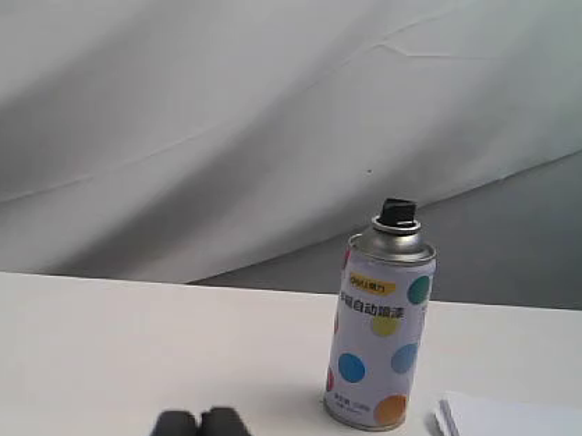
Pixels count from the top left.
- breadth of the spray can: 2in
- approx. length of the spray can: 6in
